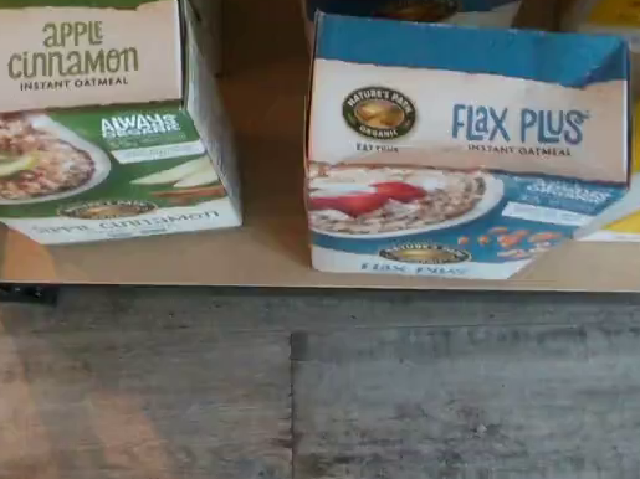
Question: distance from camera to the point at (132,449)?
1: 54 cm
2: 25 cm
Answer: 1

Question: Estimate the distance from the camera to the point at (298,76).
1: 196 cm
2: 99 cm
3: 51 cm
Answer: 3

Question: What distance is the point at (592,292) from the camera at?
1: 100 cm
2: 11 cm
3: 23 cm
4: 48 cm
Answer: 4

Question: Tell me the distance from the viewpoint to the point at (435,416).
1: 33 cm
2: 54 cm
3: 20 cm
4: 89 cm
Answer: 2

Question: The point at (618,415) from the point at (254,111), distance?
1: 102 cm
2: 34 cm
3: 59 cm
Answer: 2

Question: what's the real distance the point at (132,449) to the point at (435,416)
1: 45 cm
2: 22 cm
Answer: 2

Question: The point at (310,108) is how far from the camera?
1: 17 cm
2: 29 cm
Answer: 2

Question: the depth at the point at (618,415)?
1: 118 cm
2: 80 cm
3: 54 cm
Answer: 3

